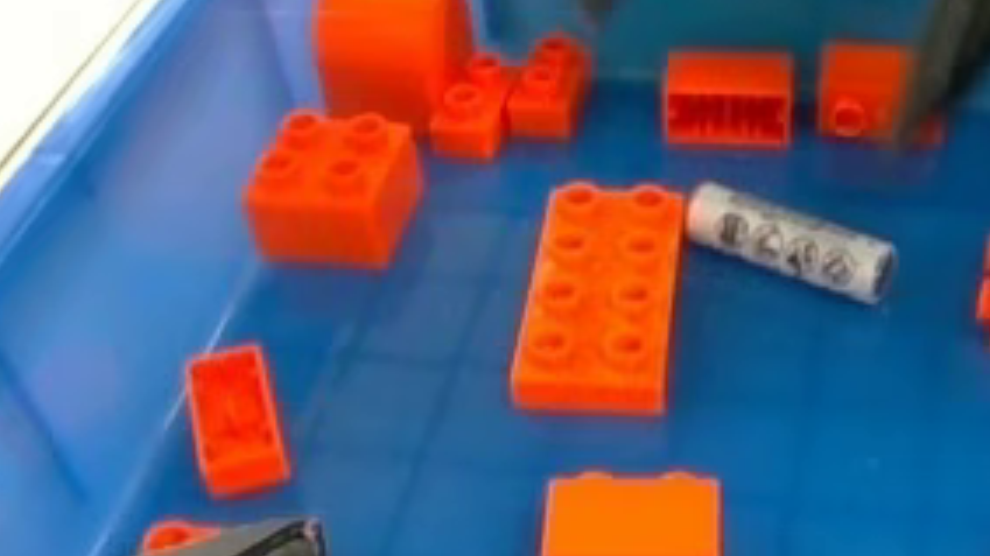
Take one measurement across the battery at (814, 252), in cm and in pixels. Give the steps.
True span ≈ 4.7 cm
Endpoints: (688, 210), (891, 278)
Apparent span = √((891 − 688)² + (278 − 210)²) = 214 px
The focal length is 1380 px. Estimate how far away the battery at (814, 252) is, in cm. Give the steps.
Depth = focal length × true span / apparent span = 1380 × 4.7 / 214 = 30.3 cm
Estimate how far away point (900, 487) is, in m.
0.26
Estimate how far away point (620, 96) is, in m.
0.35
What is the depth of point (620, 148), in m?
0.34
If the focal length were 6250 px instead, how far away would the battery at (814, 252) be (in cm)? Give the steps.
Depth = focal length × true span / apparent span = 6250 × 4.7 / 214 = 137.3 cm
